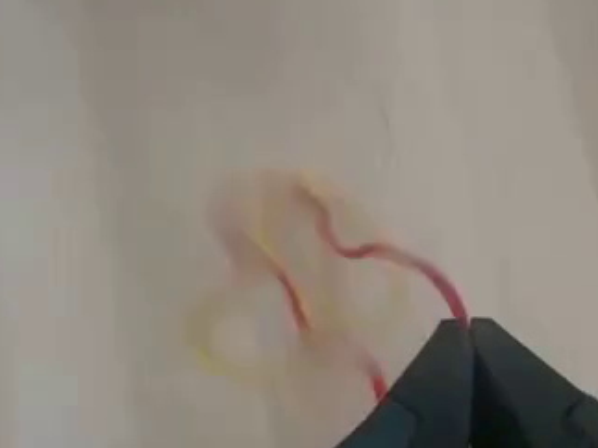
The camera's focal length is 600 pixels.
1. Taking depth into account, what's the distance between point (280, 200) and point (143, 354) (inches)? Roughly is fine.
3 inches.
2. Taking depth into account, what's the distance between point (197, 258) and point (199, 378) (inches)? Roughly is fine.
2 inches.
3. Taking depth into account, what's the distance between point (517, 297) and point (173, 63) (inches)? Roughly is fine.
7 inches.
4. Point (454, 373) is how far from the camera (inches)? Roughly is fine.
3 inches.
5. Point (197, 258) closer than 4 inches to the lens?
Nope.
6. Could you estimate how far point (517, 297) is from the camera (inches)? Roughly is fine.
8 inches.
